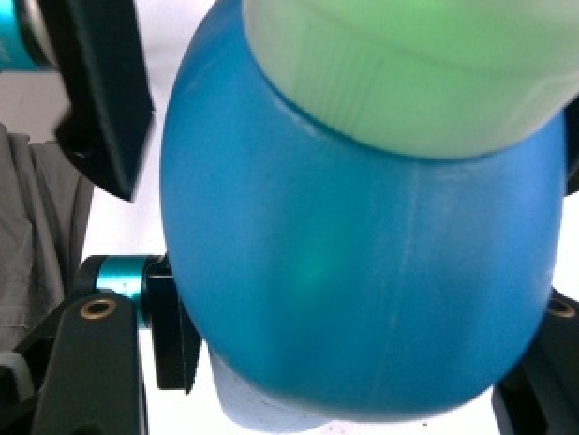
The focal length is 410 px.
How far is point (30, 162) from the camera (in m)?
0.38
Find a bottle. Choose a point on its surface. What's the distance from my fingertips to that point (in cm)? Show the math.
Where the fingertips would meet: pixel (287, 241), depth ≈ 11.2 cm
Bottle: pixel (362, 242), depth ≈ 5.0 cm
Forward = object depth − fingertip depth = 5.0 − 11.2 = -6.2 cm
Right of the fingertips ≈ 0.4 cm
Down from the fingertips ≈ -0.4 cm
Distance = √(forward² + right² + down²) = √((-6.2)² + 0.4² + (-0.4)²) = 6.2 cm
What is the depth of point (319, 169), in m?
0.05
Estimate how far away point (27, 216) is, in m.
0.35
